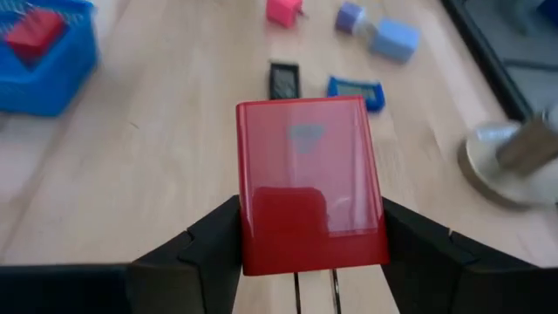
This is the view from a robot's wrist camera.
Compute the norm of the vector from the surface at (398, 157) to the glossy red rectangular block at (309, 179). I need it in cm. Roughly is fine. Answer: 23 centimetres
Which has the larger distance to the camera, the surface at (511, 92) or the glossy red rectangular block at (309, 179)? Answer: The surface at (511, 92)
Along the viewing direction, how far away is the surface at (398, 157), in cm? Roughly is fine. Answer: 29 centimetres
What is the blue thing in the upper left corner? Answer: It looks like a blue plastic bin or basket with something red inside.
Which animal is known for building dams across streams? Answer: The beaver
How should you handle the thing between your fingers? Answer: Keep a steady, even grip on its sides so the smooth surface doesn't slip.
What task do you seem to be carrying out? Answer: Picking up a red block
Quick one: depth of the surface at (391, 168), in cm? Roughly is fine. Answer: 28 centimetres
